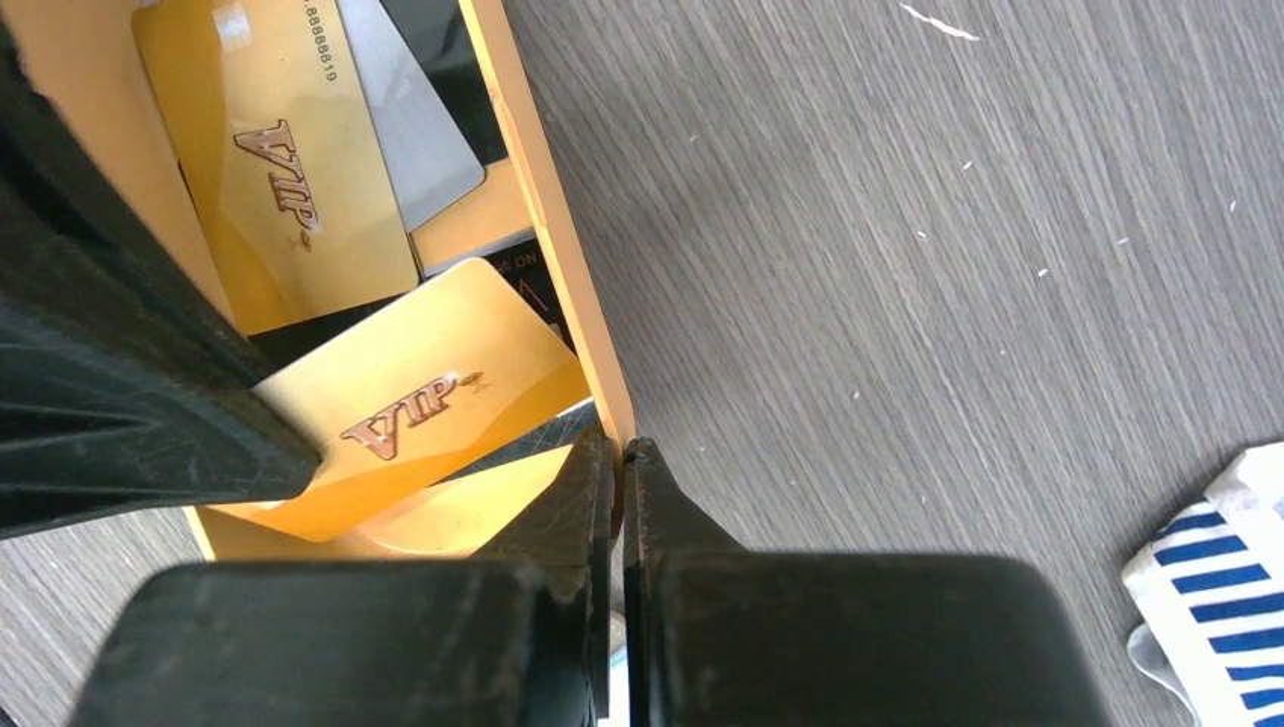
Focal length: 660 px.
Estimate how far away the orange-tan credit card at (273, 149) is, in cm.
17.8
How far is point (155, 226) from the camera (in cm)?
16.1
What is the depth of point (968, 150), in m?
0.199
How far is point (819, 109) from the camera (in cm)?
19.5
